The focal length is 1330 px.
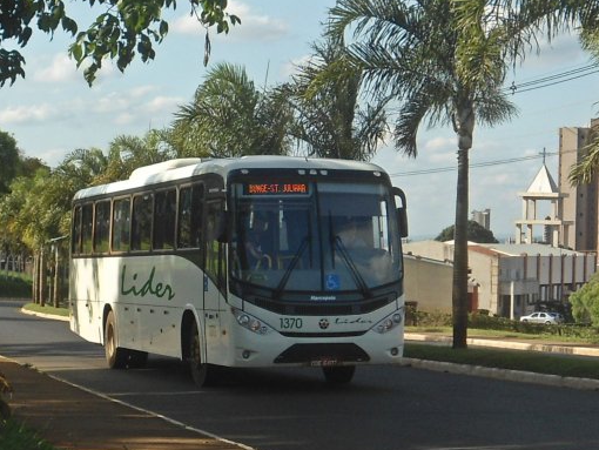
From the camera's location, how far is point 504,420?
572 inches

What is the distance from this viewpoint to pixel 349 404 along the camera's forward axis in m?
16.6

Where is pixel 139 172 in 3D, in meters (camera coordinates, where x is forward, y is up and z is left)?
(23.38, 0.93, 2.83)

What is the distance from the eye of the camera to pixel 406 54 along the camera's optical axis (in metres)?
25.9

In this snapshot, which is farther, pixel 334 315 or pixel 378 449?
pixel 334 315

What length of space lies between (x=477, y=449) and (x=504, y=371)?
9351 millimetres

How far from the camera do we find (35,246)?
6124 cm

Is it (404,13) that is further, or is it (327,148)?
(327,148)

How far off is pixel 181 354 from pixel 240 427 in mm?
5643

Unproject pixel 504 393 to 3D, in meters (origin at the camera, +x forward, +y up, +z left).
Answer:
(18.34, -2.32, -2.84)

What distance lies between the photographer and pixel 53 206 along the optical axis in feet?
184

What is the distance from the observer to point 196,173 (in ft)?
64.1

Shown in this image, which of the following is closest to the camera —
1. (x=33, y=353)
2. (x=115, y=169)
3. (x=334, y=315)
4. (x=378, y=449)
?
(x=378, y=449)

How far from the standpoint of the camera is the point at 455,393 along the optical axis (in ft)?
60.0

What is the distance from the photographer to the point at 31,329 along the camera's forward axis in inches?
1552

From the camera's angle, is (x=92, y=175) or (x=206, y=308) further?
(x=92, y=175)

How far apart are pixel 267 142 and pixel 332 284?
17164 millimetres

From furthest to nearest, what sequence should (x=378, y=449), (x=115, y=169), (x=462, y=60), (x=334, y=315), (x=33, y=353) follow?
(x=115, y=169)
(x=33, y=353)
(x=462, y=60)
(x=334, y=315)
(x=378, y=449)

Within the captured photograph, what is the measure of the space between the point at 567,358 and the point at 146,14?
12338 millimetres

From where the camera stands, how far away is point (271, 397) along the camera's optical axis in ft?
58.4

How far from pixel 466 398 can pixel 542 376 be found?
3.35 m

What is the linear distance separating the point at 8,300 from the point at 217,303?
201ft

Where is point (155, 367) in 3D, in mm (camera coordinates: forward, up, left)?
(24345, -2612, 2644)
